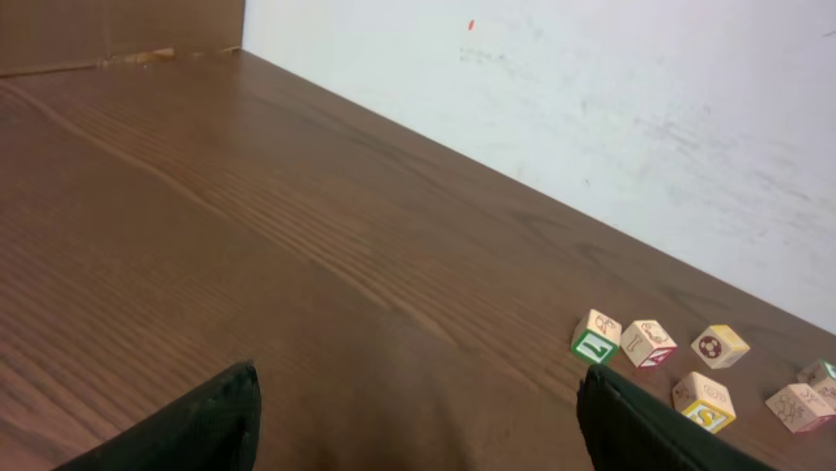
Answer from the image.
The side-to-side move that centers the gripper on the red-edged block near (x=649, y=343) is 19.8 centimetres to the right.
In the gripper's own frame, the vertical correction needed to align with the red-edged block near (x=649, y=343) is 17.1 centimetres down.
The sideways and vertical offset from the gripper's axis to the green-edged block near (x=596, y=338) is 14.6 centimetres to the right and 15.9 centimetres down.
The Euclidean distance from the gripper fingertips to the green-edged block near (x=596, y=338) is 30.1 centimetres.
